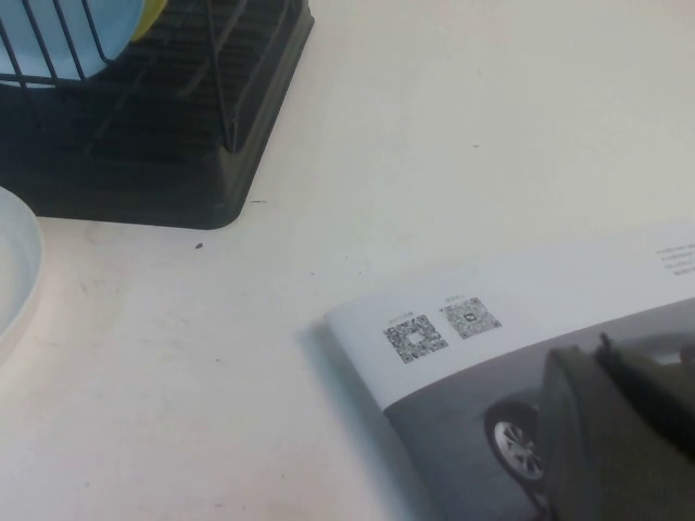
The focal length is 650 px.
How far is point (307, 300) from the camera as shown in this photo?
314 millimetres

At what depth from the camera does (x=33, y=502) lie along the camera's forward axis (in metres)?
0.24

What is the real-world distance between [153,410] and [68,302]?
8.2cm

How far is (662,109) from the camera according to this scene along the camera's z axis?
0.46 metres

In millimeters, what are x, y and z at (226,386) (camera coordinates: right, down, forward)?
(-47, 50, 275)

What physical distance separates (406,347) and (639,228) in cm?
16.8

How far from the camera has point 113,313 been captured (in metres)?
0.31

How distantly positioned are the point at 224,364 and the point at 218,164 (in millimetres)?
111

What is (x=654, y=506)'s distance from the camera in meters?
0.07

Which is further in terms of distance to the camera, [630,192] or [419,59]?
[419,59]

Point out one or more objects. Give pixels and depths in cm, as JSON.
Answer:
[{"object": "printed leaflet", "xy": [521, 326], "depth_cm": 27.6}]

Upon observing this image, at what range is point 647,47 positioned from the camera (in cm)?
53.4

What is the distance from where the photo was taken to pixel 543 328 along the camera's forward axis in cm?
27.6

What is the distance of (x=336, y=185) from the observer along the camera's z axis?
388 millimetres

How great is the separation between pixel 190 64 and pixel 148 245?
5.15 inches

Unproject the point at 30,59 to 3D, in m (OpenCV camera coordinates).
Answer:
(-0.176, -0.120, 0.379)

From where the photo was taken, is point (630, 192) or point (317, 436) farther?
point (630, 192)
